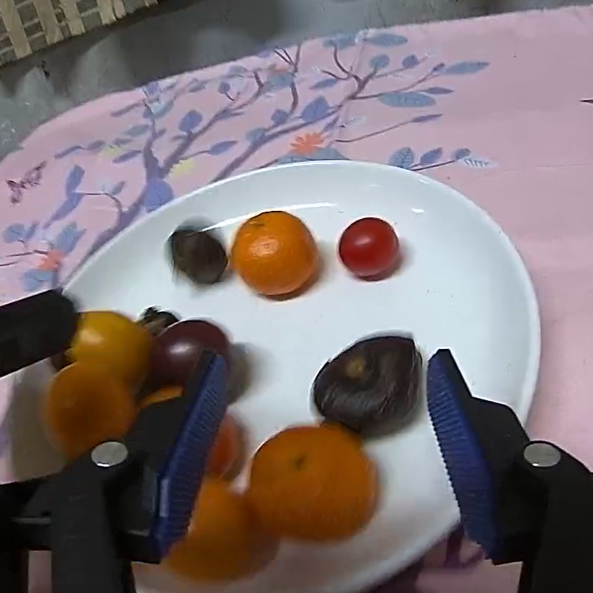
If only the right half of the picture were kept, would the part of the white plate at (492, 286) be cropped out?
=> no
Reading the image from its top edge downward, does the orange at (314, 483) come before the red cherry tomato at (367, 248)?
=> no
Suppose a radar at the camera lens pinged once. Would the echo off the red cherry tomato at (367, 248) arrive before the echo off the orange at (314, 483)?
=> no
